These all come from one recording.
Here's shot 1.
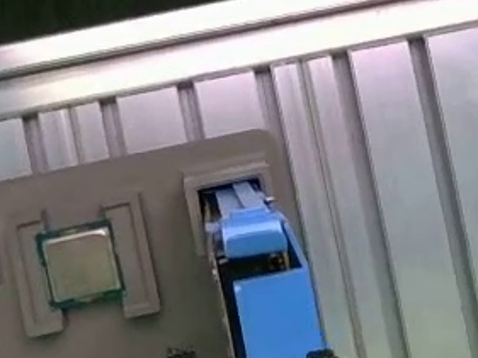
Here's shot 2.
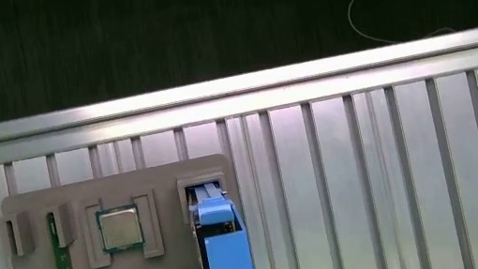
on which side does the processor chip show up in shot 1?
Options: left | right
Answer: left
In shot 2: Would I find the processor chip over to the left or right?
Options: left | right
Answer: left
